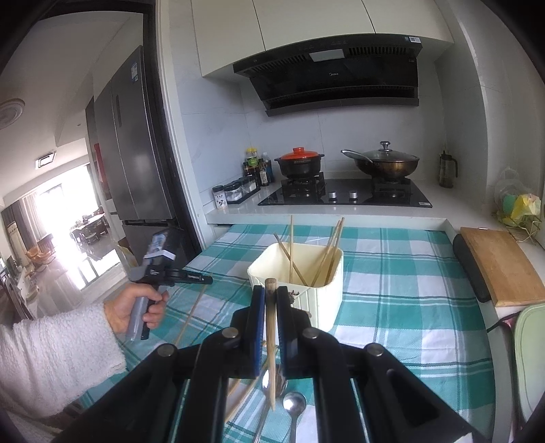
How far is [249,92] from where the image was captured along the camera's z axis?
45.31 inches

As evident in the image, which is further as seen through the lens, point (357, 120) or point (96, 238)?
point (96, 238)

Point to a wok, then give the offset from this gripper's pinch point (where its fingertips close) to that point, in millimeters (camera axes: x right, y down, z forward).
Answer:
(385, 164), offset (460, -321, 574)

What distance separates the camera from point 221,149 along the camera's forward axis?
106.0 centimetres

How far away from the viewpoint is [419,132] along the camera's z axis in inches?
33.17

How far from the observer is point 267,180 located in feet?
4.215

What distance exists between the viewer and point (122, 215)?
4.455 feet

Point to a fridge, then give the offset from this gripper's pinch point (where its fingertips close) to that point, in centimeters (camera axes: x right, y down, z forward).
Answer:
(133, 153), offset (-78.8, -51.2, 83.1)

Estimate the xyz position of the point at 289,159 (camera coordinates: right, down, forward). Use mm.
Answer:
(95, -357, 931)

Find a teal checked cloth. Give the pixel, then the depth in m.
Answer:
(402, 300), 0.378 m

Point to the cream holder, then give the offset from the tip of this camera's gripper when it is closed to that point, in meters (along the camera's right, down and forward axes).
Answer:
(300, 273), offset (0.064, 0.042, 0.304)

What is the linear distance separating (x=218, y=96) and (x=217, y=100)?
2.6 cm

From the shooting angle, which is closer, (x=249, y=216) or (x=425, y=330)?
(x=425, y=330)

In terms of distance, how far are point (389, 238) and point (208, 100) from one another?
3.515ft

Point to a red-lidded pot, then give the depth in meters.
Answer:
(300, 164), 0.926 meters

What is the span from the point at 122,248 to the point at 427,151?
2.575 meters

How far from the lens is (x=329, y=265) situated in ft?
1.310

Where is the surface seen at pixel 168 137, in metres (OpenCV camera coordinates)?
(-0.446, -0.435, 0.779)

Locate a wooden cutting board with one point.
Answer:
(501, 266)

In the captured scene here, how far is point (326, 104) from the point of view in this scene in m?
0.944

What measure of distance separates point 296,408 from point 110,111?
1.690 metres

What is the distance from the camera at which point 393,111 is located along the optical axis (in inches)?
33.97

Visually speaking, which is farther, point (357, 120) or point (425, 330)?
point (357, 120)
